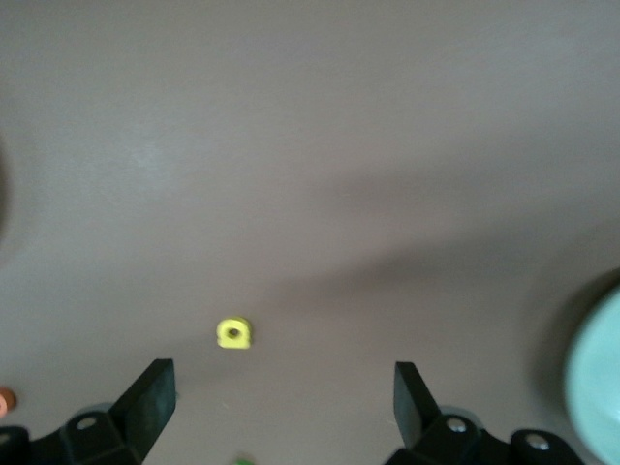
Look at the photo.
Prompt: Tell me how much farther the gripper must advance to line up with the yellow letter at pixel x=232, y=333. Measure in millimeters.
Response: Approx. 148mm

Prompt: Check whether the end effector's approach axis comes within 30mm of the yellow letter at pixel x=232, y=333. Answer yes or no.
Response: No

Prompt: The green plate at pixel x=599, y=388 — how far ahead of the fingertips along the approach axis, in millimeters?
Response: Approx. 134mm

Prompt: pointing at the green plate at pixel x=599, y=388: required horizontal and vertical move
Measure in millimeters.
Response: Right 250mm, down 85mm

